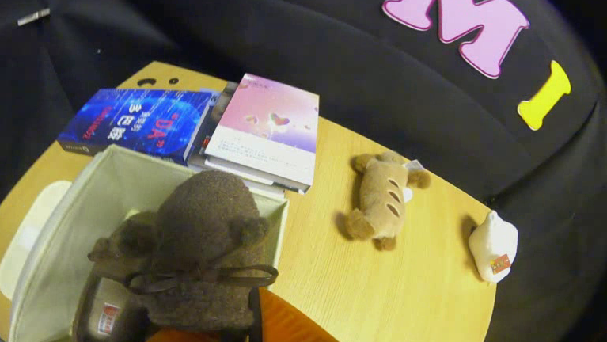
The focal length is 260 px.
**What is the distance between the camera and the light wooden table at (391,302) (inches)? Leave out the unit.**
15

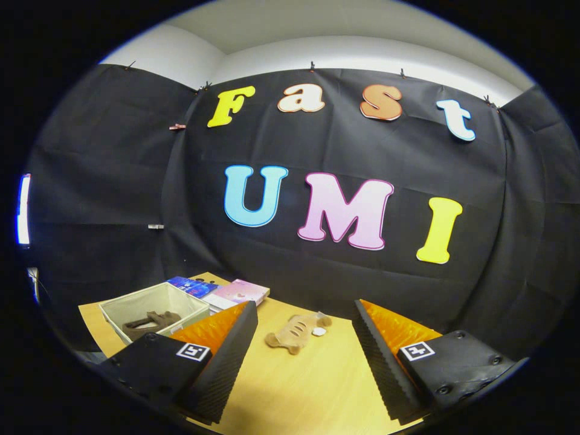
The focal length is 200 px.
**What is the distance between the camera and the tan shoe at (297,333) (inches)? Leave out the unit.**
19

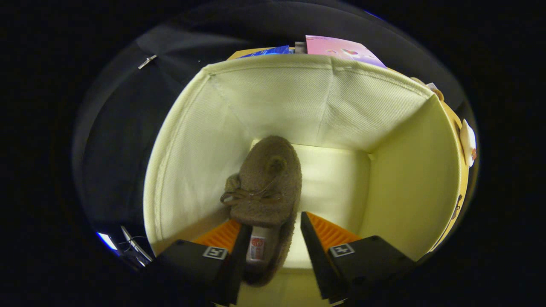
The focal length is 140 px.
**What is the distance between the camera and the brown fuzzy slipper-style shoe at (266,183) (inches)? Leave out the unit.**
5

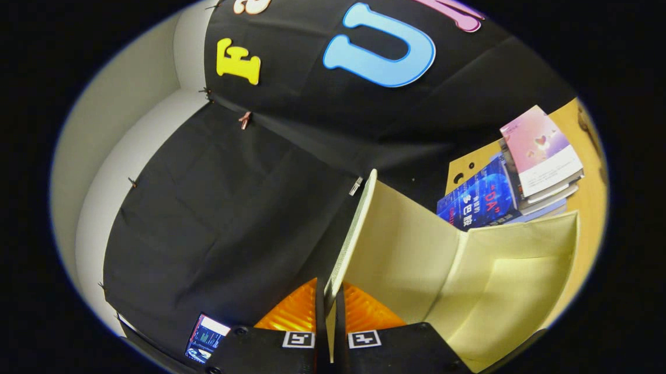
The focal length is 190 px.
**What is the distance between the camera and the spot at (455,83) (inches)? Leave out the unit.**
16

